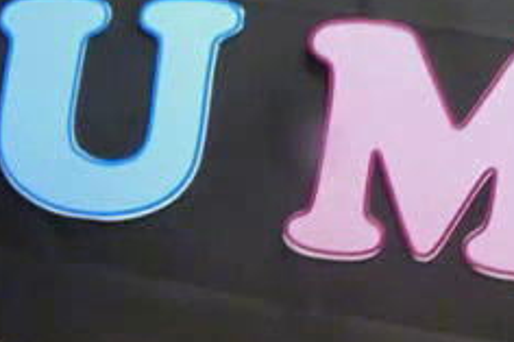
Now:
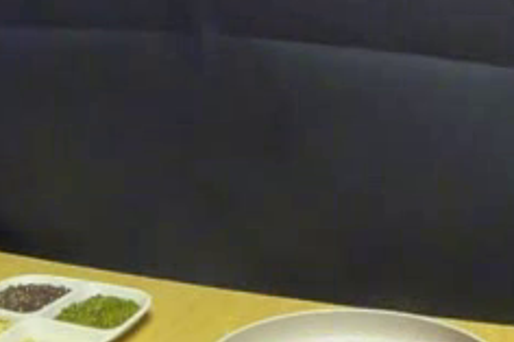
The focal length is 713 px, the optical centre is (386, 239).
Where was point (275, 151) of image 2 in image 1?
out of view
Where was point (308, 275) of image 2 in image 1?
out of view
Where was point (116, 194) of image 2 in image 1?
out of view
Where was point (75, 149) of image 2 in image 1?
out of view
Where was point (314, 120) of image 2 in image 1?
out of view
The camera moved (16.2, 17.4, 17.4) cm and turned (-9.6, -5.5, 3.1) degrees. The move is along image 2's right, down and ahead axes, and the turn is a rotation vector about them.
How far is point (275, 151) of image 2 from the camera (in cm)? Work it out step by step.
In image 1: out of view, so can't triangulate
Estimated depth ≈ 66.0 cm
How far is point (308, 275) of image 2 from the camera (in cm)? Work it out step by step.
In image 1: out of view, so can't triangulate
Estimated depth ≈ 69.1 cm
